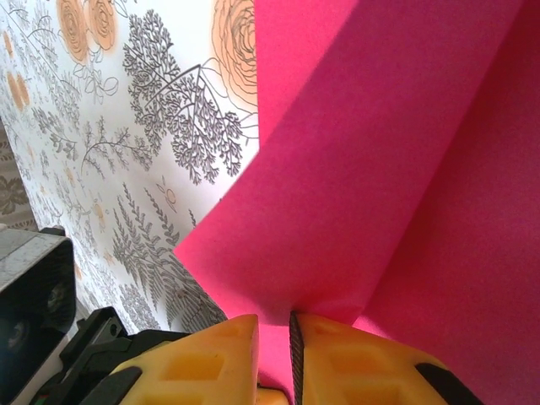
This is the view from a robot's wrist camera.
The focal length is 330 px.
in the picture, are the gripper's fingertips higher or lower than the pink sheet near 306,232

lower

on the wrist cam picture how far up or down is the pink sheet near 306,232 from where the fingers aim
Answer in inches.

1.2 up

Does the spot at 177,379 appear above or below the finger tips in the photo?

below

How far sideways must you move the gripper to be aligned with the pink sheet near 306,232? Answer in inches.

0.3 right

